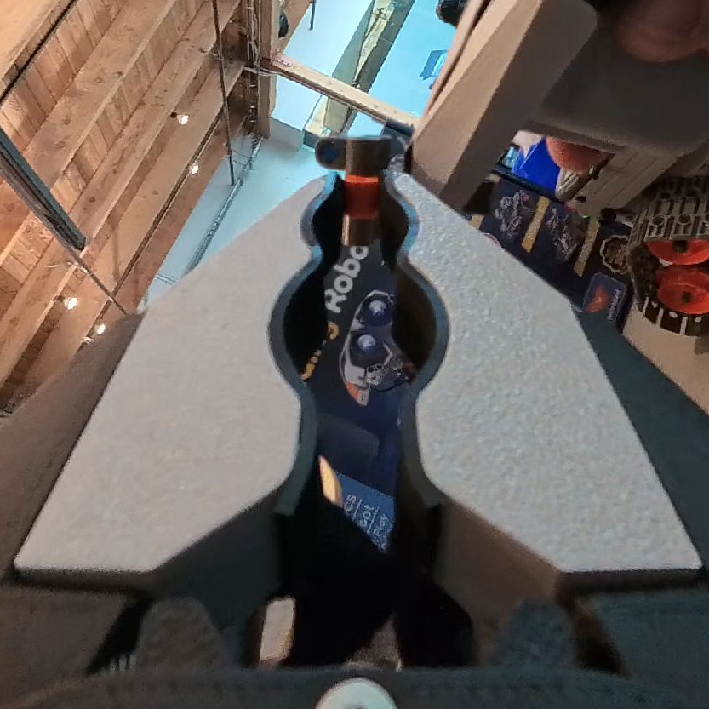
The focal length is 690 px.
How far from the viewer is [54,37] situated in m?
4.255

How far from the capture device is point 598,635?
63mm

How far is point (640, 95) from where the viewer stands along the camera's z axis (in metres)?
0.142

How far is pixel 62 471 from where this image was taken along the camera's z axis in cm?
7.6

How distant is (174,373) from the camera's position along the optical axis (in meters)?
0.086

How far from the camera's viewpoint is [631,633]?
6.3 centimetres

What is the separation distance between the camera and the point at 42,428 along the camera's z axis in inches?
3.15
